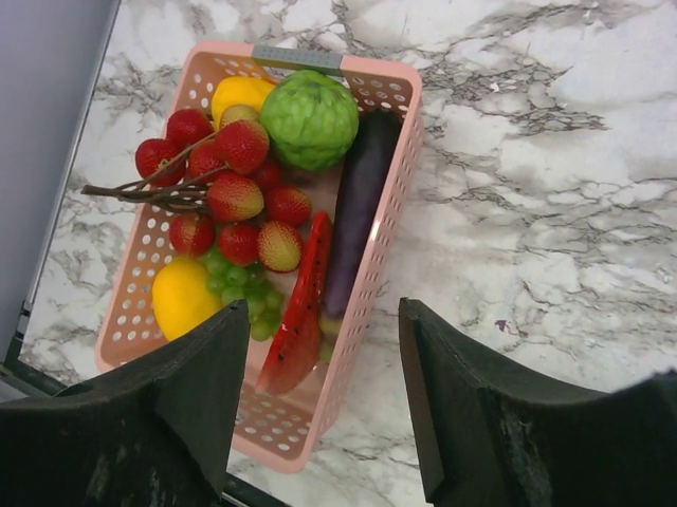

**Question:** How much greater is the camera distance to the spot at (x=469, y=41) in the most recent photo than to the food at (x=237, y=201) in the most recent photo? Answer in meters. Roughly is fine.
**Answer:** 0.06

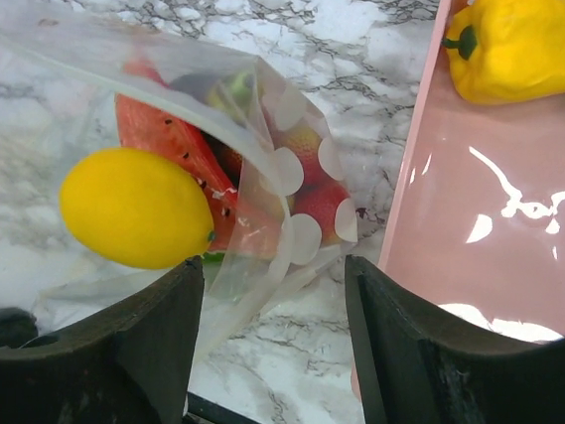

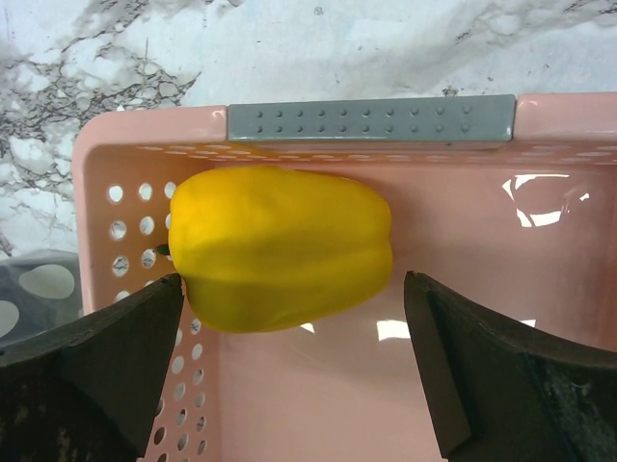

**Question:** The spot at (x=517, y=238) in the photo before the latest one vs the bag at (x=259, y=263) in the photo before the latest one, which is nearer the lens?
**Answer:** bag at (x=259, y=263) in the photo before the latest one

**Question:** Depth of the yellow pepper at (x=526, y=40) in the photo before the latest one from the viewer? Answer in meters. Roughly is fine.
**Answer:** 0.23

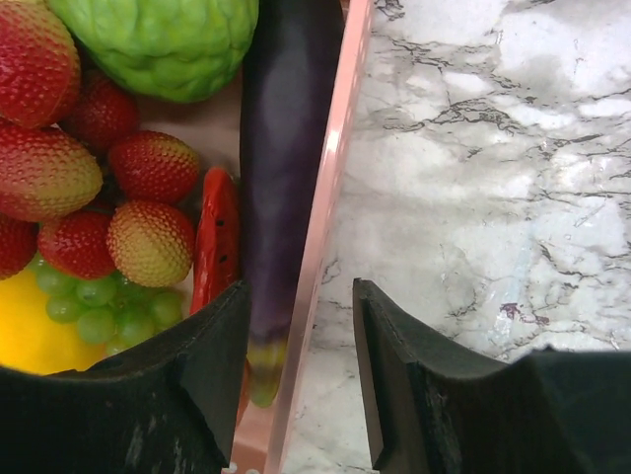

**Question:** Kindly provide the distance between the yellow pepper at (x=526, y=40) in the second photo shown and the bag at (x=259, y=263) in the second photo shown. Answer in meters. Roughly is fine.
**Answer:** 0.20

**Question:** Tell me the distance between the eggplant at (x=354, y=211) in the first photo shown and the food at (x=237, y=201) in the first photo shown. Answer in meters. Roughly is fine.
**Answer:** 0.09

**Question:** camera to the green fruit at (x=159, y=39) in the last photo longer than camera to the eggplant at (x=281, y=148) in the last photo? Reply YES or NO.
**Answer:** NO.

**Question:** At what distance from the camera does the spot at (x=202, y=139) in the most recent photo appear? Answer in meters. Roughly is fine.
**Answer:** 0.22

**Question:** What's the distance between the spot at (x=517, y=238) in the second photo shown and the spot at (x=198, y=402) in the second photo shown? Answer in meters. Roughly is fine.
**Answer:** 0.31

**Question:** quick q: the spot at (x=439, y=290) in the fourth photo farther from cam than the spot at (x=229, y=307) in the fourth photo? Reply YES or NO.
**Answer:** YES.

